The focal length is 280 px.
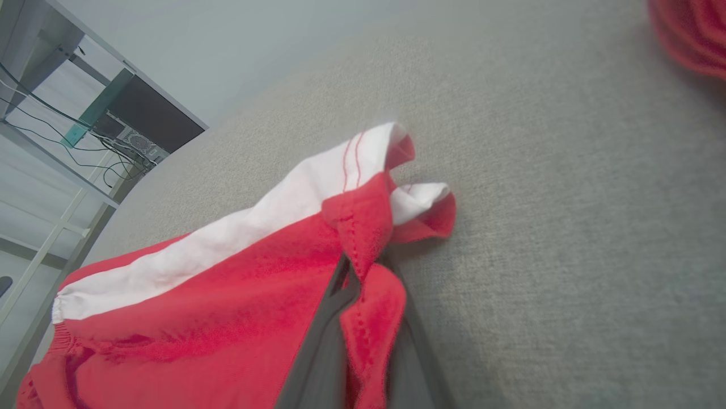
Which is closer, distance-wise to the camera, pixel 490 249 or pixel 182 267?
pixel 490 249

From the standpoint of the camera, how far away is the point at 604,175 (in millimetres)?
95

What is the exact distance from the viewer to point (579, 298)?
0.09 meters

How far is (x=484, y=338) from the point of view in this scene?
95mm

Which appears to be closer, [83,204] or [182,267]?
[182,267]

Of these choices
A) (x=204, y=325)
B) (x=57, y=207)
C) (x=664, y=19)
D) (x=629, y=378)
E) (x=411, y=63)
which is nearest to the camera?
(x=629, y=378)

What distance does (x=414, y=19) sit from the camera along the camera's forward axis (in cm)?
24.8

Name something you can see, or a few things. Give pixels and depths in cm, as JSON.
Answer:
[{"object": "garment", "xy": [227, 295], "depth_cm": 14.0}]

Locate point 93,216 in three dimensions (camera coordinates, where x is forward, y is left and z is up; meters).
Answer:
(1.813, 1.804, 0.062)

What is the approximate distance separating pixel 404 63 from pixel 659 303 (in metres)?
0.21

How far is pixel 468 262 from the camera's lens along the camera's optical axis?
0.11 meters

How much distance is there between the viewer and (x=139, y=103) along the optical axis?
121.8 cm

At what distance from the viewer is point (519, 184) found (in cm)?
11.1

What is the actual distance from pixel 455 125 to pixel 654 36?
0.09 metres

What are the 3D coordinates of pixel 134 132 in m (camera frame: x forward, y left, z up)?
(1.180, 0.988, 0.403)

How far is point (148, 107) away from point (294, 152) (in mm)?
1460

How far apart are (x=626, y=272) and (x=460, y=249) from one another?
51 mm

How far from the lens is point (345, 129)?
21.0 centimetres
